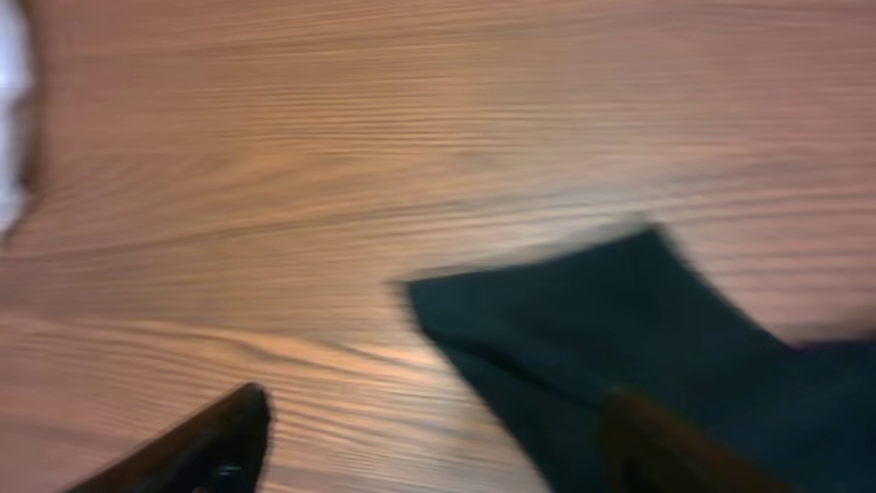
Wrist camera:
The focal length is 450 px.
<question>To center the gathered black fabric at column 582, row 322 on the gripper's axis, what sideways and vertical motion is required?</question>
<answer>Right by 7.9cm / down by 6.6cm</answer>
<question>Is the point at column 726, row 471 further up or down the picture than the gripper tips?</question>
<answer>Down</answer>
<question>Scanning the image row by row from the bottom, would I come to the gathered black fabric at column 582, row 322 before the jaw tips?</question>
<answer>No</answer>
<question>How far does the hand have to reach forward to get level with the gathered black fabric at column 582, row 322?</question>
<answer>Approx. 12.9cm</answer>
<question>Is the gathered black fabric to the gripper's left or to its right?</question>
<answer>Right</answer>
